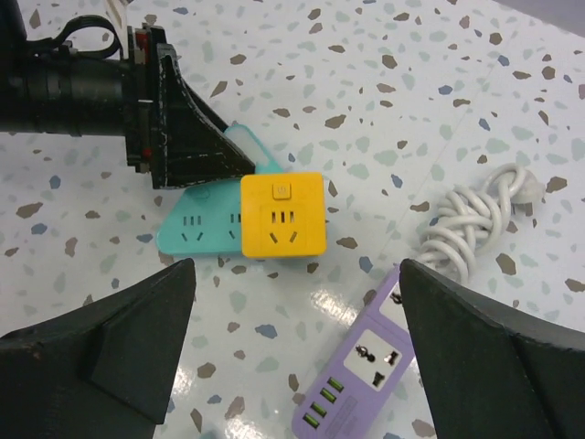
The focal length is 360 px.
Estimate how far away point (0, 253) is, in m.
0.344
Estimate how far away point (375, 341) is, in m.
0.274
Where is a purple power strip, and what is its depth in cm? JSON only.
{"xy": [342, 404], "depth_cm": 26.3}
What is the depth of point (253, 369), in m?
0.304
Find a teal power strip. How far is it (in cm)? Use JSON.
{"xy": [202, 224], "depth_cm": 31.2}
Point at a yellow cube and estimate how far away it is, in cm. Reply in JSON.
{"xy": [283, 205], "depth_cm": 25.1}
